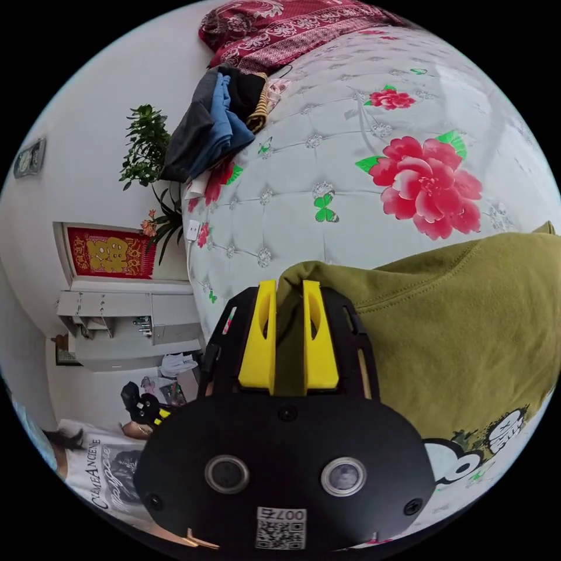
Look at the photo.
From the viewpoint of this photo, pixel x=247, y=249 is 272 mm away.
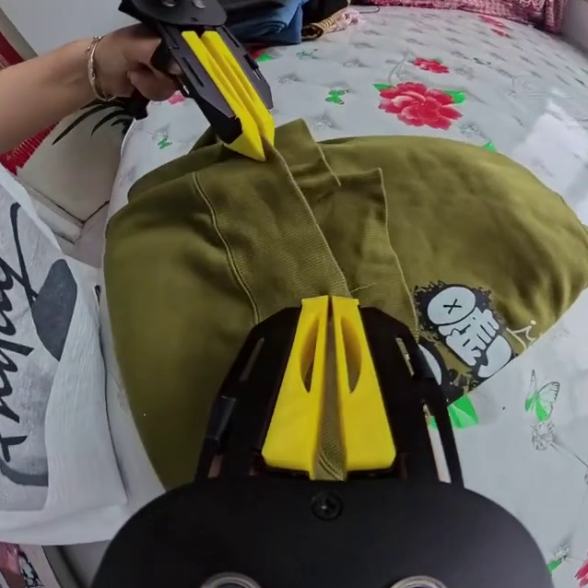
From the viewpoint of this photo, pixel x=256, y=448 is 61 mm away.
